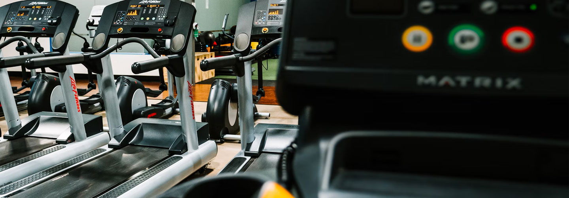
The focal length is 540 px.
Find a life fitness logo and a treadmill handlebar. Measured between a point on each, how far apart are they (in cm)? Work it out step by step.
Life fitness logo: pixel (191, 99), depth ≈ 424.0 cm
Treadmill handlebar: pixel (234, 58), depth ≈ 386.3 cm
Gap across the image ≈ 47.1 cm
Depth gap = 424.0 - 386.3 = 37.7 cm
Straight-line distance = √(gap across the image² + depth gap²) = √(47.1² + 37.7²) = 60.3 cm
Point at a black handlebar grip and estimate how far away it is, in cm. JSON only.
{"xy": [54, 61], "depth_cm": 388.0}
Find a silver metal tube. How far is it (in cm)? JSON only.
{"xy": [187, 100], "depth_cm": 418.6}
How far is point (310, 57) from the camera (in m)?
1.603
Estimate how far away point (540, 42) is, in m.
1.554
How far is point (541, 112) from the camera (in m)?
1.601
